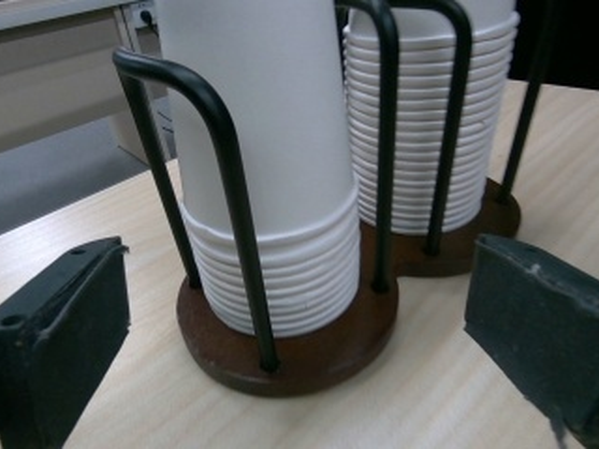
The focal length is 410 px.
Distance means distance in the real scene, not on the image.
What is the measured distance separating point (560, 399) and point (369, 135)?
14.7 cm

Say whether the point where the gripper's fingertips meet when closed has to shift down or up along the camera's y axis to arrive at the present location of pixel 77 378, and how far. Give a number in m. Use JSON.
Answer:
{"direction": "down", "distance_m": 0.020}

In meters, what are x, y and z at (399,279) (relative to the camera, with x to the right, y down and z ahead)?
(0.050, 0.028, 0.210)

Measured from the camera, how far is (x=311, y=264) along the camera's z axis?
0.15m

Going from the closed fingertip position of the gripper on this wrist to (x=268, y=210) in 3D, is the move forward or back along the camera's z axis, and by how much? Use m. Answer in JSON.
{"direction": "forward", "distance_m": 0.022}

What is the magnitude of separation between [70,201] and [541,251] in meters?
1.71

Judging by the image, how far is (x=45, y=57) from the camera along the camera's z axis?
1171 millimetres

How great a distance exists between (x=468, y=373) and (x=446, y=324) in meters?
0.03

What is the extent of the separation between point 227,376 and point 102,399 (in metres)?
0.06

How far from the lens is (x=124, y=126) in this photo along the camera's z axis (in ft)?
5.44

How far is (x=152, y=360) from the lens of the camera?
0.18 metres

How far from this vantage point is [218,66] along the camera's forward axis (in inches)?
4.48

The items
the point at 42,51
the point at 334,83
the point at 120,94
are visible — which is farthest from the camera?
the point at 120,94

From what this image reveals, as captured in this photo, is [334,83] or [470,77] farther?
[470,77]

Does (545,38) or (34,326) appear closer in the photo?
(34,326)

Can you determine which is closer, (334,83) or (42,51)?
(334,83)

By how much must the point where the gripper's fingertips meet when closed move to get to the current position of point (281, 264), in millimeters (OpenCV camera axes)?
(-7, 7, 32)

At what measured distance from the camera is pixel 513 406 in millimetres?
154

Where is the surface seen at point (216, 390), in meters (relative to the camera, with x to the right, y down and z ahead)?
(-0.035, 0.069, 0.166)

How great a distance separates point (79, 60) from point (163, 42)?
137.8 cm

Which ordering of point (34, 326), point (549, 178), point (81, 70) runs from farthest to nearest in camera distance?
point (81, 70), point (549, 178), point (34, 326)

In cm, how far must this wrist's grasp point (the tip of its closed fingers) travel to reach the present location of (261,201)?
2.8

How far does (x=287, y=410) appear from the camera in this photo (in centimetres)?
15.7

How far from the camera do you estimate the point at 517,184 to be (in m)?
0.27

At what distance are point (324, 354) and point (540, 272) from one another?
4.01 inches

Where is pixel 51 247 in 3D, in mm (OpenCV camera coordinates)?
(-166, 16, 258)

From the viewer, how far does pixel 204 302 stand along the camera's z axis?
191mm
